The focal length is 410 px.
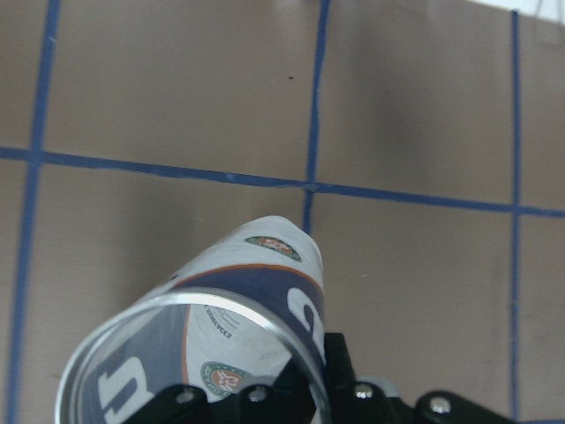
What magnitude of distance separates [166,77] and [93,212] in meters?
0.14

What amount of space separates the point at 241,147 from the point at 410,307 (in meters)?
0.23

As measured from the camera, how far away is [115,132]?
1.244 ft

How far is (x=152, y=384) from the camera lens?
18.7 centimetres

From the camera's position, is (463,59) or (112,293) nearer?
(112,293)

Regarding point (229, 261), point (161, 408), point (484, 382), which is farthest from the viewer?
point (484, 382)

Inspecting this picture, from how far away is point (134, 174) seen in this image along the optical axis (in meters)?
0.38

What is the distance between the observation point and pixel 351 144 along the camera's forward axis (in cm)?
40.7

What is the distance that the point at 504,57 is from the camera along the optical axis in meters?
0.43

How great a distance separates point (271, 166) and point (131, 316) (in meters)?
0.26

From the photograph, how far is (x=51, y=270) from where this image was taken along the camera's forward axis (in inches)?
14.41

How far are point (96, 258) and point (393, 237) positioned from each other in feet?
0.93

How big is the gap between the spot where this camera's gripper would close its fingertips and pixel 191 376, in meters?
0.08

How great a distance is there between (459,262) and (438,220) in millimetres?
48

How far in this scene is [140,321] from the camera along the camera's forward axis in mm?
192

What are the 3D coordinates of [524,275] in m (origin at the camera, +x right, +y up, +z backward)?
(0.248, -0.066, -0.423)

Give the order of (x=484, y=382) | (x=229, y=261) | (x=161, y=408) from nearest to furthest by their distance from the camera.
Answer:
(x=161, y=408)
(x=229, y=261)
(x=484, y=382)

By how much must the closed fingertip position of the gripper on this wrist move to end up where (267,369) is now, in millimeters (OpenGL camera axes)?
(-21, -24, -51)

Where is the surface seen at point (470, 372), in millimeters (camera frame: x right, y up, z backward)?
(185, -162, -410)

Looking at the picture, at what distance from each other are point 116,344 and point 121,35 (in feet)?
1.03

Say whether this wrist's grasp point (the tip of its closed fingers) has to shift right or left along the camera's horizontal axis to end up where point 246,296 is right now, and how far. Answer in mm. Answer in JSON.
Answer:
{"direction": "left", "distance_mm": 26}

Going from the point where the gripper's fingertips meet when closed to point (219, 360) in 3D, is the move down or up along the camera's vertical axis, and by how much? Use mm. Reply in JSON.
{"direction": "down", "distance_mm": 21}

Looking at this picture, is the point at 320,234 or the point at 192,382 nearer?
the point at 192,382

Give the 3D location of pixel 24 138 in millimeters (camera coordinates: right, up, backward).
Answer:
(-237, 66, -368)

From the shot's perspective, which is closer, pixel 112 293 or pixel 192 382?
pixel 192 382

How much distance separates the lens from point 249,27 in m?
0.40

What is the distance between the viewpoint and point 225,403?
0.11 metres
